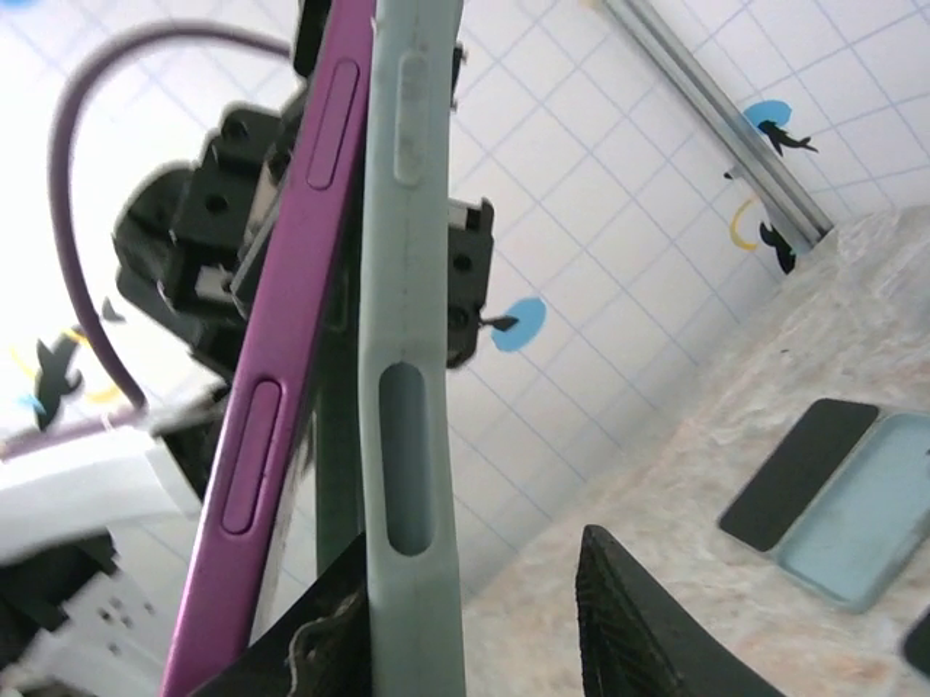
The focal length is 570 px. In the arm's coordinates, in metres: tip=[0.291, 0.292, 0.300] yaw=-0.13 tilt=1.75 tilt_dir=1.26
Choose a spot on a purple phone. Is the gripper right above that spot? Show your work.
Purple phone: at (284, 392)
Going straight down, the gripper lands: below the image
Offset right in the image ≈ 0.002 m
Offset up in the image ≈ -0.009 m (measured in the arm's xy plane; from this camera angle, the point appears above the landing spot)
Image right, in the arm's axes = (cos(yaw), sin(yaw)) = (cos(-0.13), sin(-0.13)) = (0.992, -0.130)
Image up, in the arm's axes = (-sin(yaw), cos(yaw)) = (0.130, 0.992)
Move = offset right * image right + offset up * image up = 0.002 * (0.992, -0.130) + (-0.009) * (0.130, 0.992) = (0.001, -0.009) m
Goal = tip + move = (0.291, 0.292) + (0.001, -0.009) = (0.292, 0.283) m
Distance to move = sqrt(0.001^2 + (-0.009)^2) = 0.009 m
Lined up (within 0.02 m)? 0.009 < 0.02, so yes
